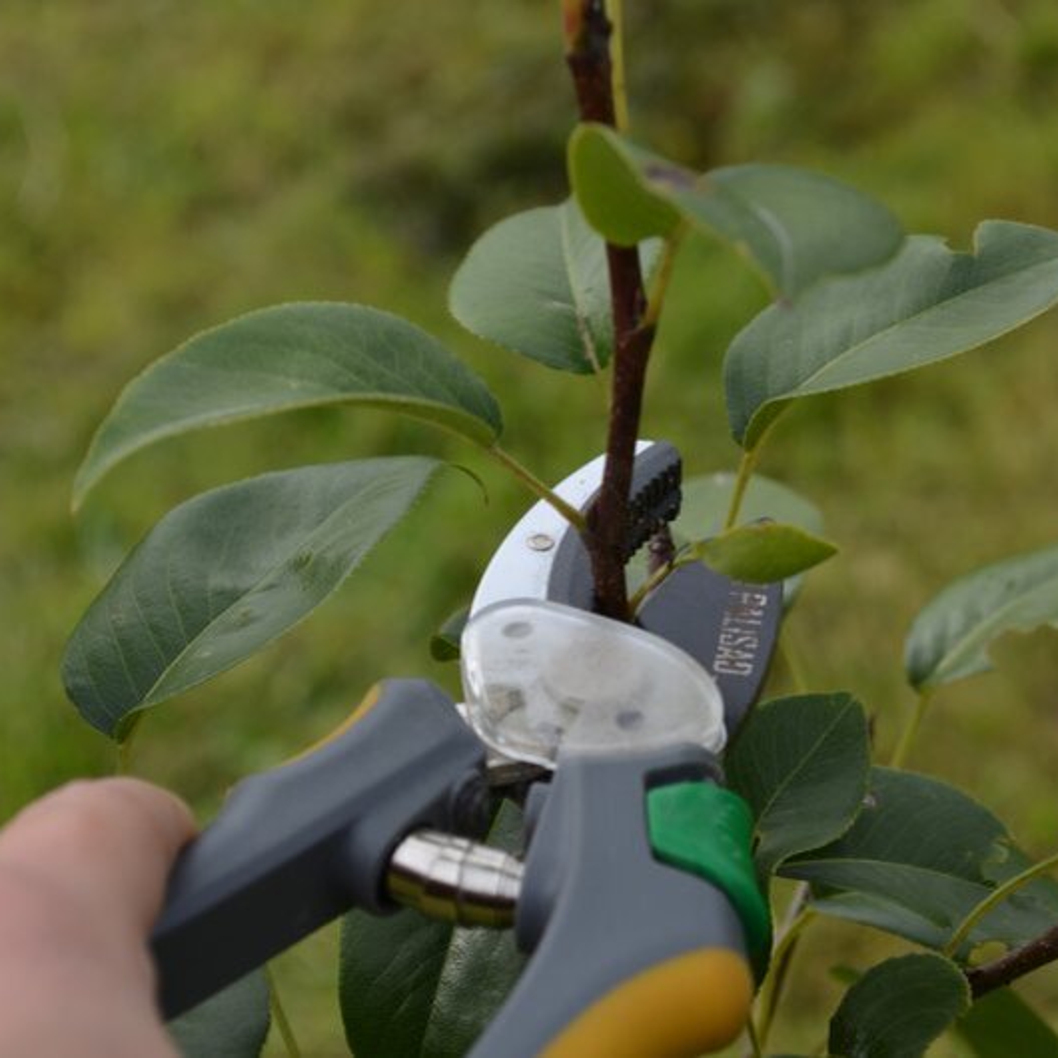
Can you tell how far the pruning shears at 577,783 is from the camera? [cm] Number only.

52.2

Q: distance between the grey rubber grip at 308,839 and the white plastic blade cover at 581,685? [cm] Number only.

6.7

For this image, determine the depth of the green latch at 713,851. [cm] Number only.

50.8

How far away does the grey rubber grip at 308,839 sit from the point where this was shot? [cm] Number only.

50.9

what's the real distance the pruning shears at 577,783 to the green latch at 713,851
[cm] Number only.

2.9

